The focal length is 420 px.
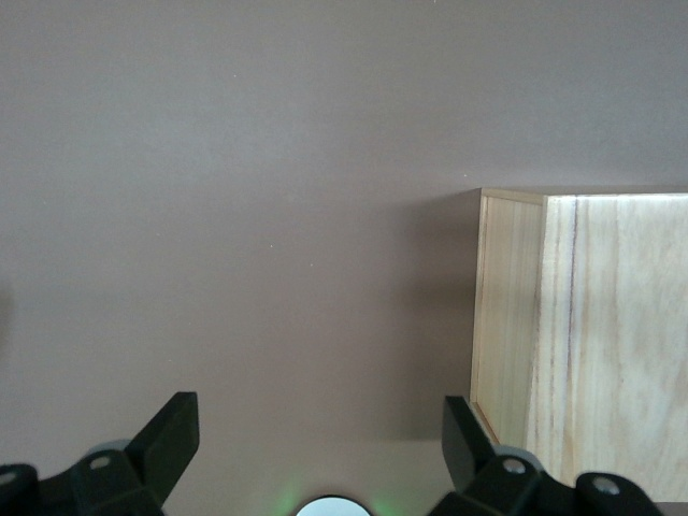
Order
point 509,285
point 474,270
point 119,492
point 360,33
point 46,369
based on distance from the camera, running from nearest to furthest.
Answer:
point 119,492, point 509,285, point 360,33, point 474,270, point 46,369

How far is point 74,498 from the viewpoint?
95mm

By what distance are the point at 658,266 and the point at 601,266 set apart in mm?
56

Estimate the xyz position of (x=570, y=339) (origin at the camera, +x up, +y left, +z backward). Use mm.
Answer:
(-78, -228, -423)

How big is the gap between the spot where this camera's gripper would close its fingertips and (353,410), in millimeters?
544

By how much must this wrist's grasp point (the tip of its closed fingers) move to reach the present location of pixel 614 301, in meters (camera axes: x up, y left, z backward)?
(0.023, -0.278, -0.250)

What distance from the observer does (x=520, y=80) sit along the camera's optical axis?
0.574 meters

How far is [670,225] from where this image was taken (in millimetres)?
398

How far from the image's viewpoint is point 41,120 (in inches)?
23.37

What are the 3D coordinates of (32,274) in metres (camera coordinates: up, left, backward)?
(-0.019, 0.488, -0.640)

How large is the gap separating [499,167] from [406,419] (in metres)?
0.421

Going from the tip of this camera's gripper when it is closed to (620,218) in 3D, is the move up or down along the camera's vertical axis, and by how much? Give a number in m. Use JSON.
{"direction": "up", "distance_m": 0.104}

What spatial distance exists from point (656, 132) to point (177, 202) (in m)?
0.697

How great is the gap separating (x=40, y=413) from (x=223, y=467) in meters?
0.315

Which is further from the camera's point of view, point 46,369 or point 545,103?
point 46,369

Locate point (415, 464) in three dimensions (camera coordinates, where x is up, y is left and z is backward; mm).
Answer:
(-340, -114, -697)

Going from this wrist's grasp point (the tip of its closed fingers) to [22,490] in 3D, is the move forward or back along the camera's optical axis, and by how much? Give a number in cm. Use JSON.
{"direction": "back", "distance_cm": 7.1}

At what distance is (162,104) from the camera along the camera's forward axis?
23.10 inches

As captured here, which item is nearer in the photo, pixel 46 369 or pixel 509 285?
pixel 509 285

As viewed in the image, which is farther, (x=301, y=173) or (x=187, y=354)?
(x=187, y=354)

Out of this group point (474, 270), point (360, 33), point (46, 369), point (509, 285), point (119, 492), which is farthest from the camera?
point (46, 369)

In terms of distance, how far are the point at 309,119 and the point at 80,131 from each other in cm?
33.2

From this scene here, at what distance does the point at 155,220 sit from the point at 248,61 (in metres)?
0.267

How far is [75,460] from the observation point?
0.702 metres

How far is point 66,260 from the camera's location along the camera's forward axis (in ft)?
2.082

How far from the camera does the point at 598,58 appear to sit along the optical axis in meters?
0.567

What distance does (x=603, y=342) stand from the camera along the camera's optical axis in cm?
42.3
